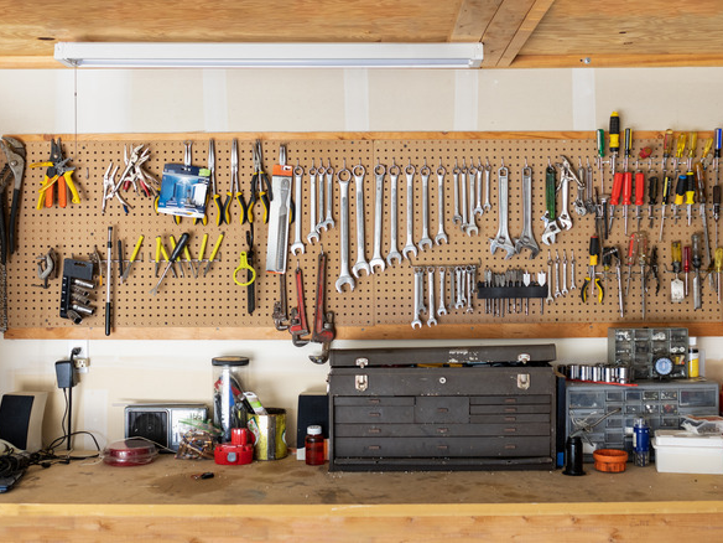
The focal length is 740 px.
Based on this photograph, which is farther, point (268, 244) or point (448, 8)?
point (268, 244)

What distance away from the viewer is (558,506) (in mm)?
1972

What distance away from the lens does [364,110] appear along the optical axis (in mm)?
2588

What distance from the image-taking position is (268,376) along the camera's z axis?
8.56ft

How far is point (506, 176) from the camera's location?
257 centimetres

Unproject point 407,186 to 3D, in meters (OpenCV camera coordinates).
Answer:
(0.16, -0.30, 2.58)

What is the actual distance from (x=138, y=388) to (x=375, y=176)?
1128 millimetres

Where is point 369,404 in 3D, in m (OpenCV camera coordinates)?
(0.03, 0.41, 2.27)

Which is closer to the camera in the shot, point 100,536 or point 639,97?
point 100,536

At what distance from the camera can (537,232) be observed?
2.58 metres

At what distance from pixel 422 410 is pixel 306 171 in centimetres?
92

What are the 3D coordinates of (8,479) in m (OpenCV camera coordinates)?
(-1.03, 0.60, 2.15)

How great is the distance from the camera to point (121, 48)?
2.42 meters

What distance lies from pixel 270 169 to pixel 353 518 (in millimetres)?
1207

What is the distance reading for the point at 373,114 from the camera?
2588 mm

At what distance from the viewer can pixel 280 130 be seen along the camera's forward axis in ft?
8.49

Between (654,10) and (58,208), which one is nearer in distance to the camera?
(654,10)

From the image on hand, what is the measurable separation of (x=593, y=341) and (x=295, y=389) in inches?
42.2

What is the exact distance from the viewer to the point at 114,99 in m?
2.59

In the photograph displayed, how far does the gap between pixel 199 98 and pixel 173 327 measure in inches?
31.9

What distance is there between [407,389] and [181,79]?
1.34m
